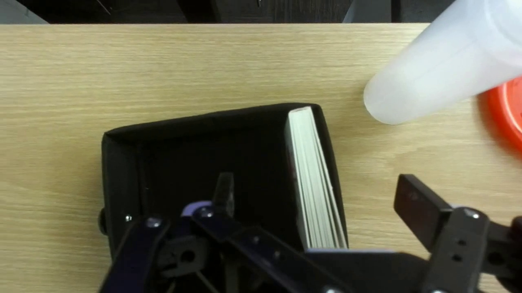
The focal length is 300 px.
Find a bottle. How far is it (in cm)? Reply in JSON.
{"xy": [461, 58], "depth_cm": 15.4}
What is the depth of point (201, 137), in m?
0.281
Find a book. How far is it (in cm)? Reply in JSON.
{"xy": [319, 226], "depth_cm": 17.2}
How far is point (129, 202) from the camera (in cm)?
25.1
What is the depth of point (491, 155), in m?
0.283
